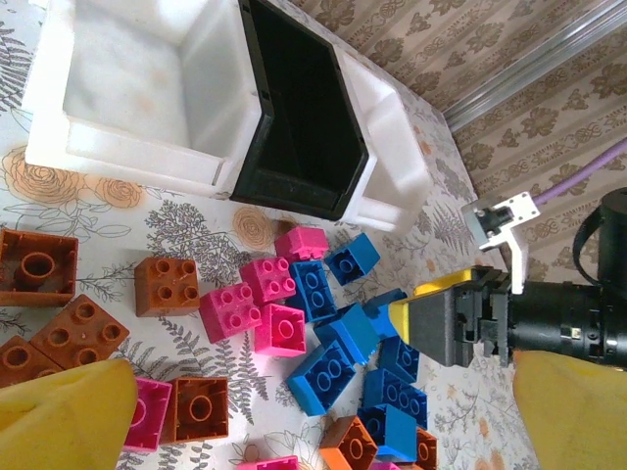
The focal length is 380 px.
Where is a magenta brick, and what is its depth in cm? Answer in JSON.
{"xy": [229, 312], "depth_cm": 24.7}
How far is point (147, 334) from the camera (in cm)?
22.4
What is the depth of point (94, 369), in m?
0.084
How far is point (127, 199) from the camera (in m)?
0.251
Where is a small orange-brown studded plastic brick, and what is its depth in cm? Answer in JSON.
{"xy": [167, 281], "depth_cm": 22.5}
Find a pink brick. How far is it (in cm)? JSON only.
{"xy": [268, 278], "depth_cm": 28.2}
